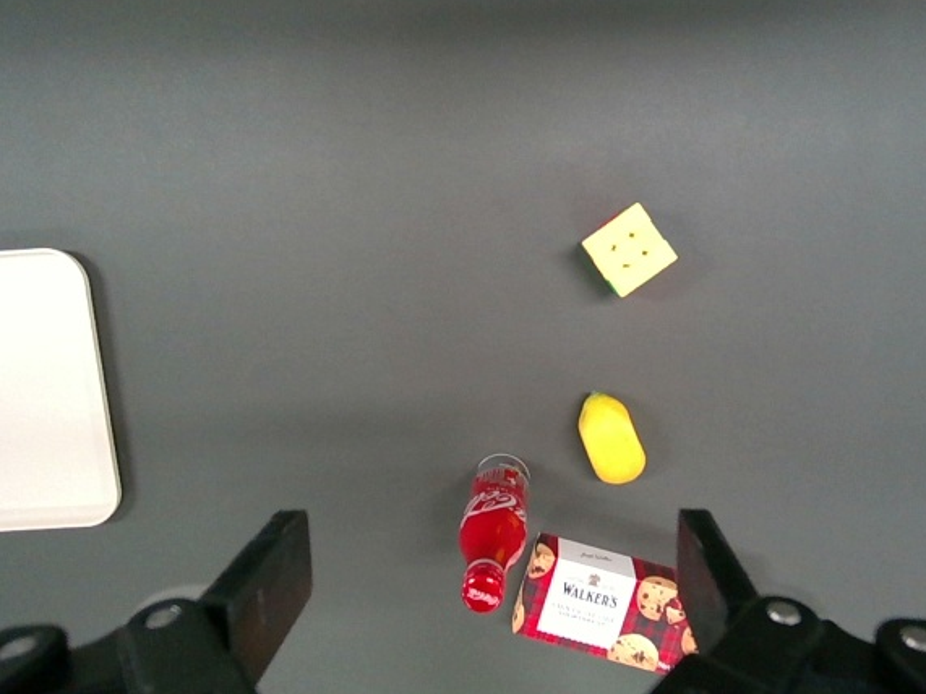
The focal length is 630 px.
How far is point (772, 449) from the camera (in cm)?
58.5
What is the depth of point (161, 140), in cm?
55.8
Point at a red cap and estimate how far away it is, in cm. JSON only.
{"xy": [484, 574], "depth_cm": 42.4}
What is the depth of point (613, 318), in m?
0.57
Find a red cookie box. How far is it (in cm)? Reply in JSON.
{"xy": [607, 605], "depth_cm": 56.6}
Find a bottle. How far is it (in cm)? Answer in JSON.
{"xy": [492, 537], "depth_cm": 46.1}
